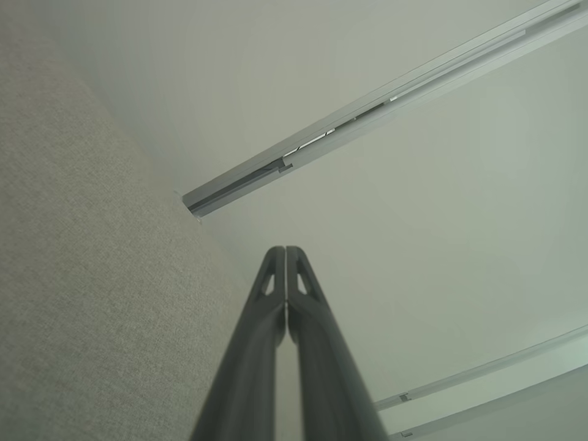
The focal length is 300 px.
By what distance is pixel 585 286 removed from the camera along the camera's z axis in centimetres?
95.1

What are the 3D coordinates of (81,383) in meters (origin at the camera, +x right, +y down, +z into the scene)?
(-0.123, 0.095, 0.164)

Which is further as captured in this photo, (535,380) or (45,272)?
(535,380)

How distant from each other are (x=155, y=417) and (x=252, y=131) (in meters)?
0.573

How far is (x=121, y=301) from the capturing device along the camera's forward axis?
0.221 m

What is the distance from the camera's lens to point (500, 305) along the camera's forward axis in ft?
3.165

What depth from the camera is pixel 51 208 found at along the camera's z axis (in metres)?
0.202

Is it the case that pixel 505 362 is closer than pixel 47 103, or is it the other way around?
pixel 47 103

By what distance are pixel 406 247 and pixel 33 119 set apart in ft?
2.688

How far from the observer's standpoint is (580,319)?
1.026 m

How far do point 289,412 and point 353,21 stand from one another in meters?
0.685

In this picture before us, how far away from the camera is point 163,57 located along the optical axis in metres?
0.582

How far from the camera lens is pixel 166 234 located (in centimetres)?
32.6

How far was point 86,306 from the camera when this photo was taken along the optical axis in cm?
19.1

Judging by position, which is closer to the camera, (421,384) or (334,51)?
(334,51)

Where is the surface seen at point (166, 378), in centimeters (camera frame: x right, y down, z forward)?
(-9.8, 12.2, 22.4)

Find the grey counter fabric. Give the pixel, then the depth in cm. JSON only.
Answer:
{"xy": [21, 244], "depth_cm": 17.0}

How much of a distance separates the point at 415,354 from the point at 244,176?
0.875 meters
